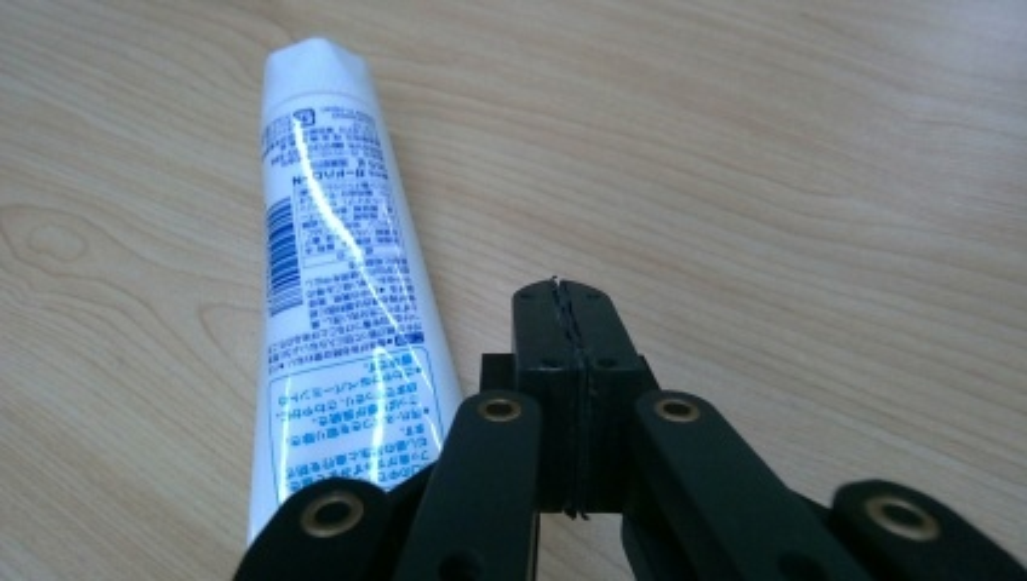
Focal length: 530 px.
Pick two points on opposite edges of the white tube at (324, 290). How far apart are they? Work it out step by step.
True size ≈ 4.4 cm
Edge pixels: (267, 289), (431, 294)
Size in the image = √((431 - 267)² + (294 - 289)²) = 164 px
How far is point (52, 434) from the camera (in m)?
0.15
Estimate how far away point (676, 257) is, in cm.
16.7
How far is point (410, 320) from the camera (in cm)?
13.8
